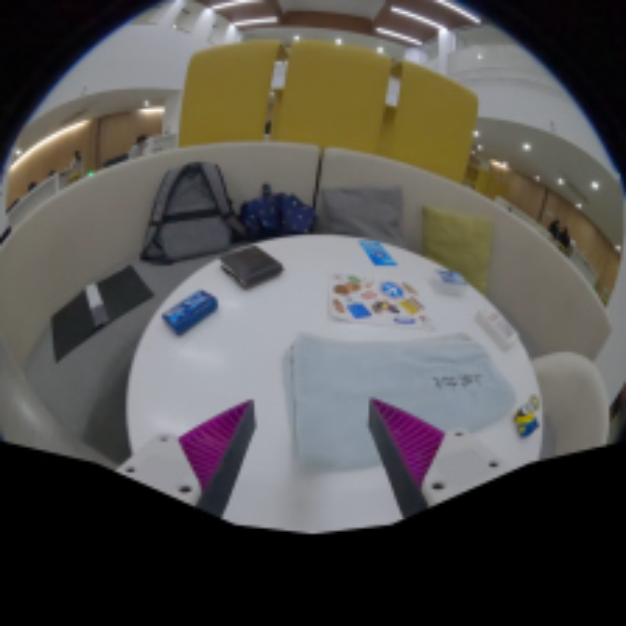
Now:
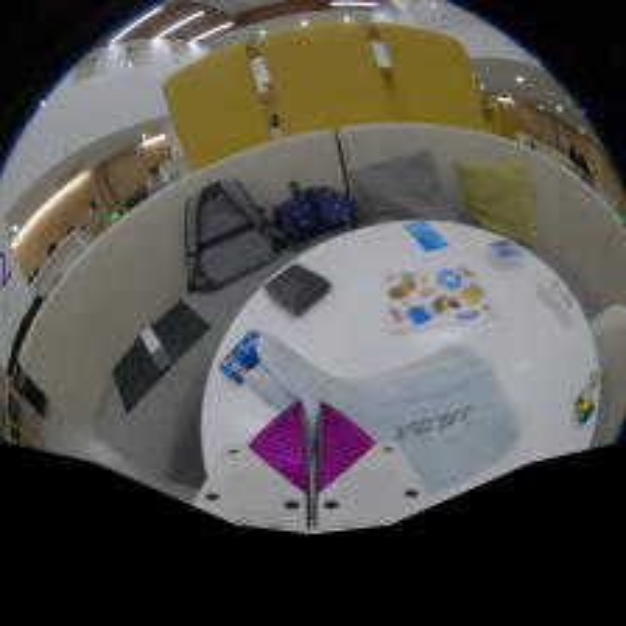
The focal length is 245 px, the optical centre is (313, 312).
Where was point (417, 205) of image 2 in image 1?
[375, 234]
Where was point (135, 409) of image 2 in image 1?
[64, 359]
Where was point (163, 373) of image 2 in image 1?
[98, 329]
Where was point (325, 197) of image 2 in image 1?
[292, 205]
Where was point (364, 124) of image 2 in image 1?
[350, 150]
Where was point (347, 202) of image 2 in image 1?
[311, 215]
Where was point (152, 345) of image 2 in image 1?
[93, 300]
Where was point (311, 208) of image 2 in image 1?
[276, 211]
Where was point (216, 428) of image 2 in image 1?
[145, 374]
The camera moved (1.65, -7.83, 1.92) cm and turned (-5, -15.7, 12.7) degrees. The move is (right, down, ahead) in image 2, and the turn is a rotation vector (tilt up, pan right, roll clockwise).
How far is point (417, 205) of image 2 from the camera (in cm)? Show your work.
Match in image 1: (375, 234)
Lens distortion: too large to triangulate
Depth ≈ 92.5 cm
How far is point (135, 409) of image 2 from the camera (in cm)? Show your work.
Match in image 1: (64, 359)
Lens distortion: too large to triangulate
Depth ≈ 64.3 cm
